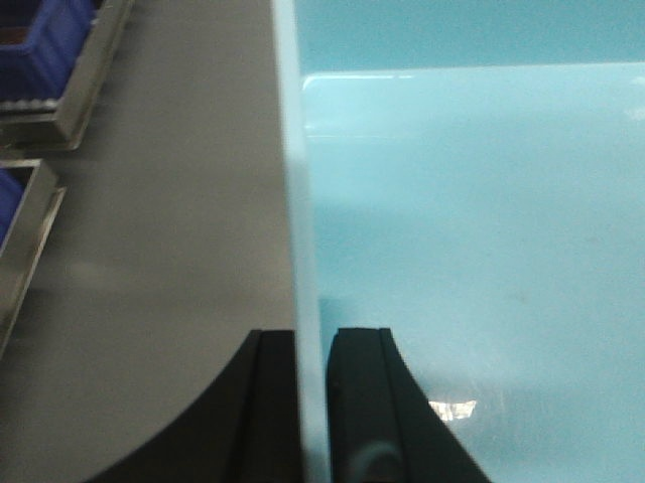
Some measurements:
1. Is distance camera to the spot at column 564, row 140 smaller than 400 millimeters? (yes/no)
yes
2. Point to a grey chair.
I can't spot any grey chair.
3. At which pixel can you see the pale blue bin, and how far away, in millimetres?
column 484, row 253, 179 millimeters
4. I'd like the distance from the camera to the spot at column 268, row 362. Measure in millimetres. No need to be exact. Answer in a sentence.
Measured from the camera, the spot at column 268, row 362 is 95 millimeters away.
